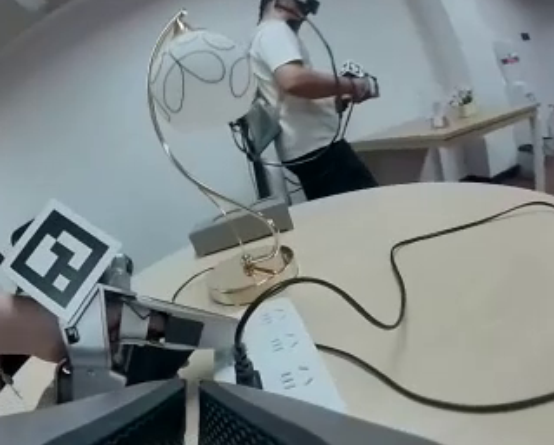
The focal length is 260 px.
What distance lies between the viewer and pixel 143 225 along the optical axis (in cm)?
173.9

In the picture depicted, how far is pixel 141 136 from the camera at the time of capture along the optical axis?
162.7 centimetres

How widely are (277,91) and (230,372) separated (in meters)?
1.083

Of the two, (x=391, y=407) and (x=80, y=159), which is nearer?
(x=391, y=407)

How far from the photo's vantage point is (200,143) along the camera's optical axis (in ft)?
5.688

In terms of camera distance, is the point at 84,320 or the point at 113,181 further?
the point at 113,181

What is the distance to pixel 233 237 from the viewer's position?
1.973 feet

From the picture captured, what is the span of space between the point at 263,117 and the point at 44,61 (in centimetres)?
176.7

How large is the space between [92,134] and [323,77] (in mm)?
1553

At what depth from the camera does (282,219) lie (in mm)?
592

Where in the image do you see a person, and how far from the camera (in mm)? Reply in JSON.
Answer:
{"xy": [299, 84], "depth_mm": 944}

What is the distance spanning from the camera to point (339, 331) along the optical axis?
0.853 ft

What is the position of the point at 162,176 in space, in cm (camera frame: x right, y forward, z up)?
(-78.0, 171.4, 34.1)

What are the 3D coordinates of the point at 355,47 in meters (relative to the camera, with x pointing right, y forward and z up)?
(0.638, 1.884, 1.296)

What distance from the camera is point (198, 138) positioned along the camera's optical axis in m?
1.726

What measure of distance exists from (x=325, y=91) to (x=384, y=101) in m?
1.308

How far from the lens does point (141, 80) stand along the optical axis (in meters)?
1.557
